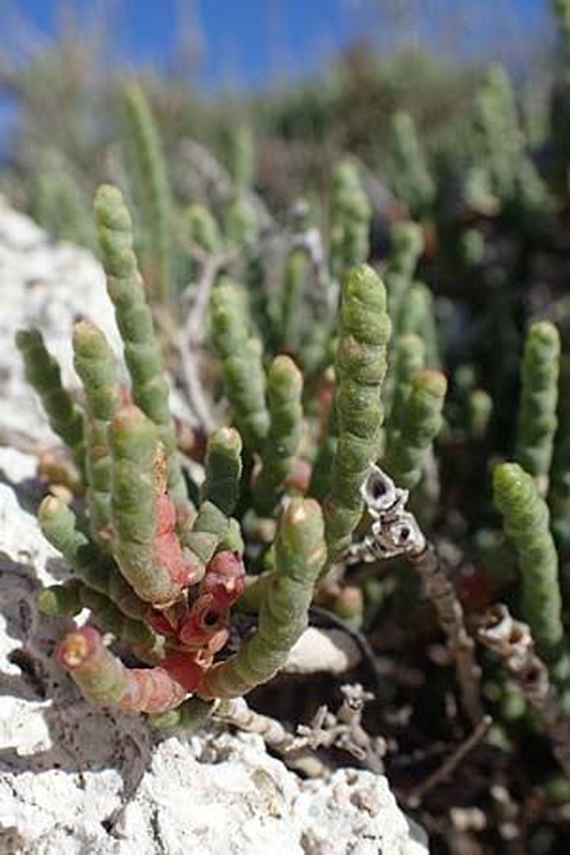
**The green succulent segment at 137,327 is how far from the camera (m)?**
0.202 meters.

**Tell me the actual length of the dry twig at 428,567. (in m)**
0.033 meters.

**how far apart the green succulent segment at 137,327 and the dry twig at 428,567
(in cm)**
4.8 centimeters.

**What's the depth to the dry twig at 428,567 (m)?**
0.204 meters.

